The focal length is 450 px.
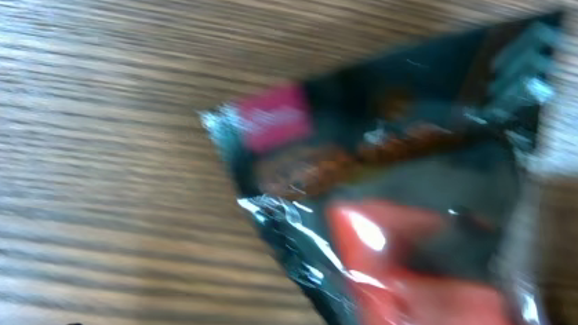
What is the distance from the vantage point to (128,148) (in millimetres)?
108

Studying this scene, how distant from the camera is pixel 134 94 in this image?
106mm

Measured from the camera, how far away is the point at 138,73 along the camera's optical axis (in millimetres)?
105

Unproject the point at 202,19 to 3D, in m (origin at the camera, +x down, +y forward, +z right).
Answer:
(-0.032, 0.104, -0.019)

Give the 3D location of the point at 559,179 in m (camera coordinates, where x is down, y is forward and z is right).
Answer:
(0.005, 0.124, 0.078)

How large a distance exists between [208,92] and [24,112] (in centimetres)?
4.0

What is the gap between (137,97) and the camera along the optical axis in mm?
106

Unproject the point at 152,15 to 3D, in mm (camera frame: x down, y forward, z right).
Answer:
(-32, 103, -30)

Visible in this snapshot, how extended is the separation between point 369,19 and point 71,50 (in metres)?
0.068

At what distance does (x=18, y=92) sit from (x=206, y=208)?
0.158 feet

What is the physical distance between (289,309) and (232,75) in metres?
0.064

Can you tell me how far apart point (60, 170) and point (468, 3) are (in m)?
0.106

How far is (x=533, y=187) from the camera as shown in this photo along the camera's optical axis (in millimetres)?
123

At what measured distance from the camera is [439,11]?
110 mm

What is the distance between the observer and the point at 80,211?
0.360 feet

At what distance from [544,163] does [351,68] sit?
0.066 m

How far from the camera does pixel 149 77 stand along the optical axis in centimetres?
10.5

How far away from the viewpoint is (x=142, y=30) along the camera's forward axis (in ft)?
0.338
